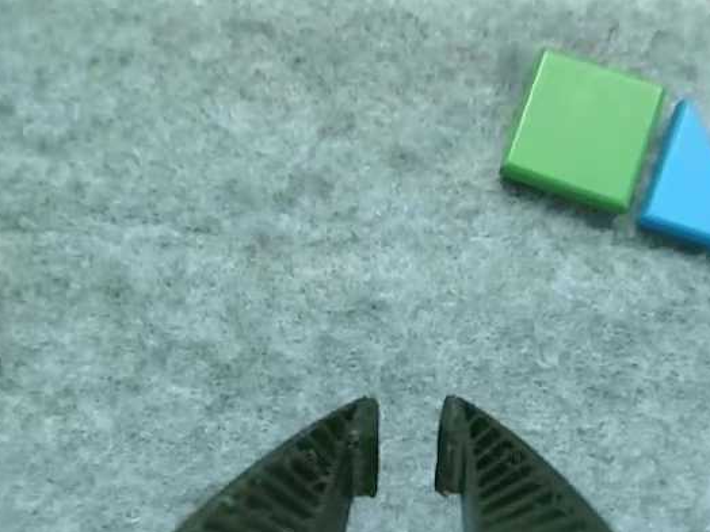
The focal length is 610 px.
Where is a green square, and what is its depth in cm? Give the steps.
Position in the image: (586, 129)
Edge pixels: (562, 194), (603, 68)
Size in the image = sqrt((603 - 562)^2 + (194 - 68)^2) = 133 px
Actual size ≈ 3.7 cm
Distance = focal length * actual size / size in the image = 610 * 3.7 / 133 = 17.0 cm
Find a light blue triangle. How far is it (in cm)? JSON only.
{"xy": [694, 191], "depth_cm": 16.6}
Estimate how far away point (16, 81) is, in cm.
17.5
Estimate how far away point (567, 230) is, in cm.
16.9
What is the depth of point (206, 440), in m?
0.164
